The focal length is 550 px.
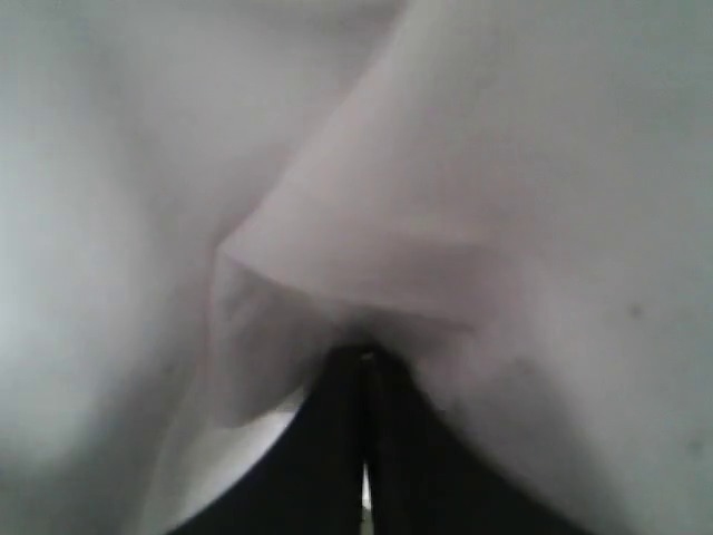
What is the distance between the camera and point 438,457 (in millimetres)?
75

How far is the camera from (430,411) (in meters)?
0.088

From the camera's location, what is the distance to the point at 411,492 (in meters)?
0.066

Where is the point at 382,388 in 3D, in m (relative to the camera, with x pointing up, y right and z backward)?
(-0.025, 0.005, -0.095)

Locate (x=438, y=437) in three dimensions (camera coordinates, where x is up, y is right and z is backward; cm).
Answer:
(-2.8, 1.2, -8.0)

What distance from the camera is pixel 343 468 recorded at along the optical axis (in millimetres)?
74

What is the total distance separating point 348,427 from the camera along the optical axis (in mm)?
85

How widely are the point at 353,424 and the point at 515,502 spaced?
1.21 inches

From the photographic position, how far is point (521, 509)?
61mm

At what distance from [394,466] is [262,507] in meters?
0.019

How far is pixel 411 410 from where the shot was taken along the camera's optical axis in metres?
0.088

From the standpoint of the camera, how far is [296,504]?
0.064 metres

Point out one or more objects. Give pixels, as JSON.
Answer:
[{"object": "white T-shirt", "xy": [446, 167]}]
